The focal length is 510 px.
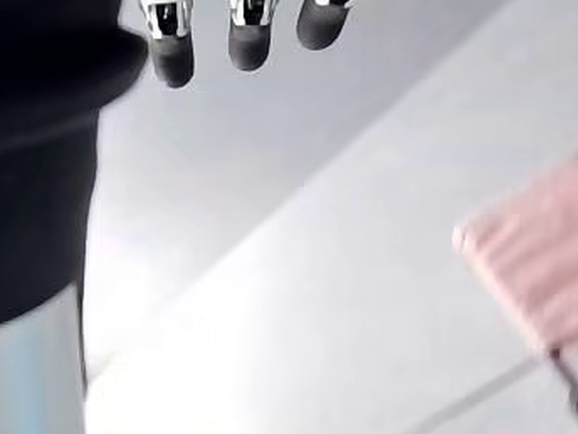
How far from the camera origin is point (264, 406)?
3.473 feet

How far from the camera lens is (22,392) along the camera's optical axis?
0.17 metres

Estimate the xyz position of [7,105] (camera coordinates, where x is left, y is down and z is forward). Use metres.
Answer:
(0.036, -0.014, 0.059)

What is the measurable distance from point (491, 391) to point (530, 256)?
0.591 feet

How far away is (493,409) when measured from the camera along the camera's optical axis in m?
0.73

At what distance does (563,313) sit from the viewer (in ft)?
2.38

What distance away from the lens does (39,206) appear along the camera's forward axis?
0.396 ft

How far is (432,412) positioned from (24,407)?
0.71 m

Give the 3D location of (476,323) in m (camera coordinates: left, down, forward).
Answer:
(-0.260, 0.150, 0.820)

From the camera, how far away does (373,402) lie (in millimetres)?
872

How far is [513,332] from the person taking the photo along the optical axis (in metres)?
0.77

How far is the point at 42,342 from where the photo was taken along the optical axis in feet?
0.54

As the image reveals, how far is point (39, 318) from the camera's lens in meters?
0.15

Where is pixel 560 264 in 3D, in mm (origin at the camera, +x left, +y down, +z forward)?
(-326, 56, 723)
